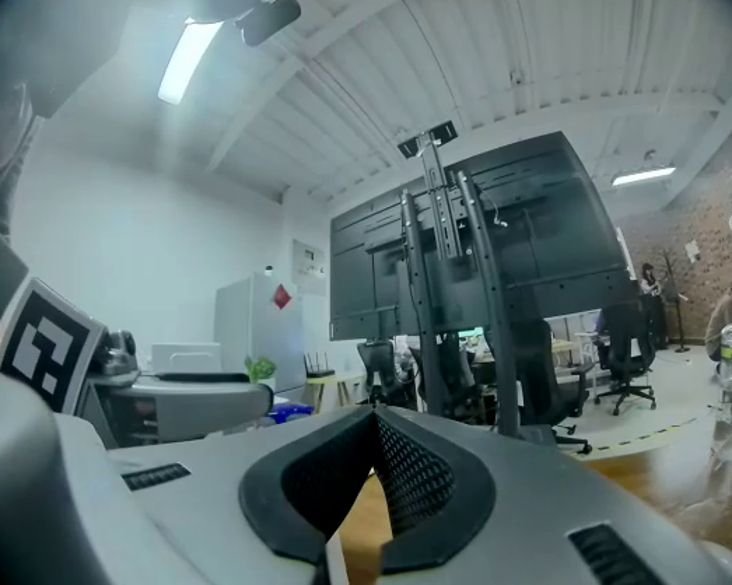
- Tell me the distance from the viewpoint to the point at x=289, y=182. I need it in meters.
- 2.432 meters
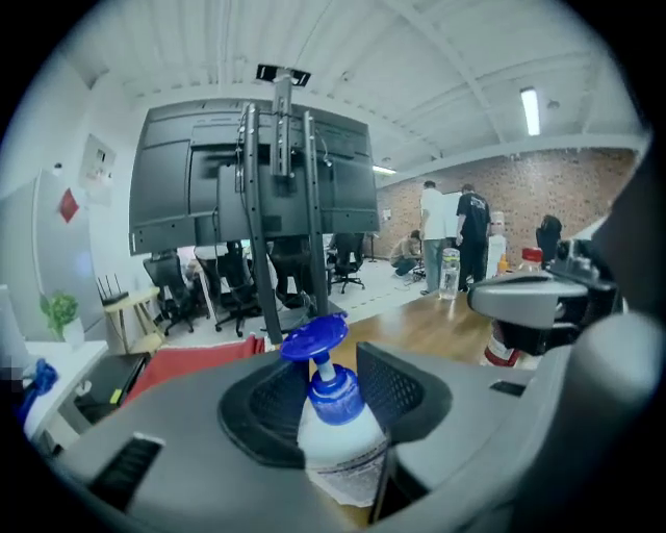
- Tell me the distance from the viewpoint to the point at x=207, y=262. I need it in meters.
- 1.387 meters
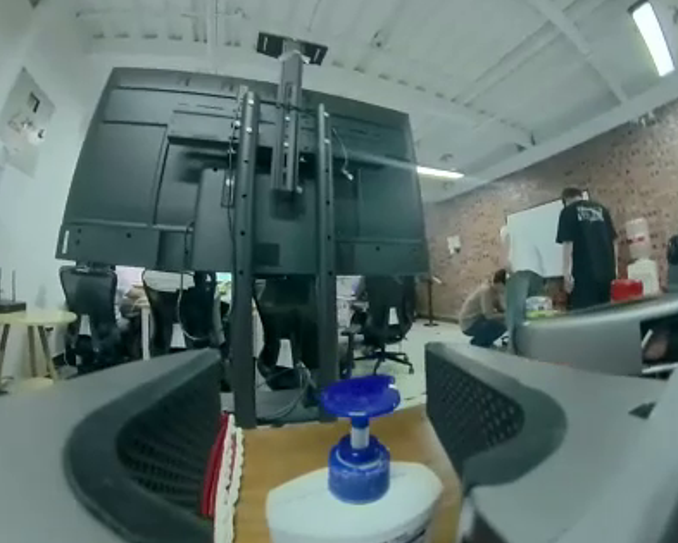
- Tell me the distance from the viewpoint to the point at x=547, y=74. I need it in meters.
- 1.943 meters
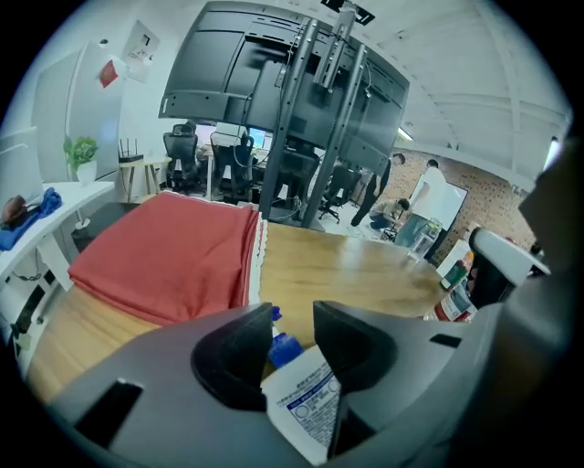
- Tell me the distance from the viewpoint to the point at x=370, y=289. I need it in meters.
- 0.247 meters
